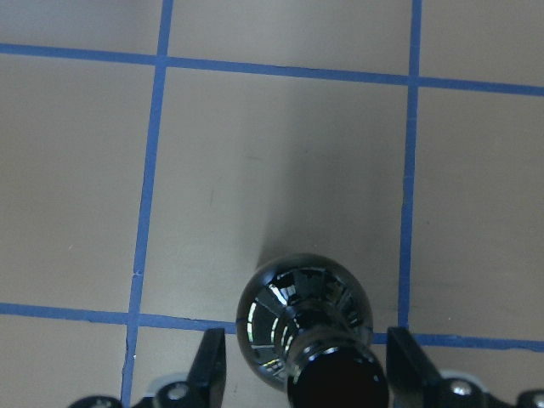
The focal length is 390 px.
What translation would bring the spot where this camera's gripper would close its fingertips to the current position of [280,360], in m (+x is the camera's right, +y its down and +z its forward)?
(-0.010, 0.013, 0.017)

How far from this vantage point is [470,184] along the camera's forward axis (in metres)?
0.368

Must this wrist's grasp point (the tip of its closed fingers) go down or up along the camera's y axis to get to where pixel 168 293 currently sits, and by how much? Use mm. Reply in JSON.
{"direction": "down", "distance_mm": 22}

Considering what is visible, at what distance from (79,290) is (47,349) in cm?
5.8

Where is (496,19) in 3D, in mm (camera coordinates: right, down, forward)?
(216, -180, 383)

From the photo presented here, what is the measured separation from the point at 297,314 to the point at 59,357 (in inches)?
10.89

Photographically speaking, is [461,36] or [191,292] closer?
[191,292]

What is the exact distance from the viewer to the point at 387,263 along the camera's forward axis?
360 millimetres

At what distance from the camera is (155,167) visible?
1.185 feet

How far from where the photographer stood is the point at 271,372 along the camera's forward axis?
0.183 metres

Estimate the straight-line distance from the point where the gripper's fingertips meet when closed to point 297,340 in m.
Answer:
0.019

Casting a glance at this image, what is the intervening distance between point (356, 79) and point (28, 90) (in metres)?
0.307

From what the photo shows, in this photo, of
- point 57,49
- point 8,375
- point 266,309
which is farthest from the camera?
point 57,49

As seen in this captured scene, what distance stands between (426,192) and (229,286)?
202mm

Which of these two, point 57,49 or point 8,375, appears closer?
point 8,375

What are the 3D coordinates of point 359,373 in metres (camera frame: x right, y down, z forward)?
(0.026, 0.052, 0.121)

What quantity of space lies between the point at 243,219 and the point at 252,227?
0.034 feet

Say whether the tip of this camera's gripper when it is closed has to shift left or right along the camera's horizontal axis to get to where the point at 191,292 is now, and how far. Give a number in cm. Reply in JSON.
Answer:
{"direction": "left", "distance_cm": 8.7}

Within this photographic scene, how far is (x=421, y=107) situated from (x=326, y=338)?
30.3cm

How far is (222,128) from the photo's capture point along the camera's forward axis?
366 mm

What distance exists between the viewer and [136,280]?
35.2 cm

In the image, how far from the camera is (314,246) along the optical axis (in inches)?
14.14

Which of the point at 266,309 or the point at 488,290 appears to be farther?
the point at 488,290

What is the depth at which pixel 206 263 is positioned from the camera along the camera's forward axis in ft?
1.165

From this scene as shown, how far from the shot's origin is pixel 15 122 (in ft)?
1.184

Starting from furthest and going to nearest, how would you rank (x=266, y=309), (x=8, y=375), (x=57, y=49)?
(x=57, y=49)
(x=8, y=375)
(x=266, y=309)

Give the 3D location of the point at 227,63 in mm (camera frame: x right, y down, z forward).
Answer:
(-46, -132, 371)
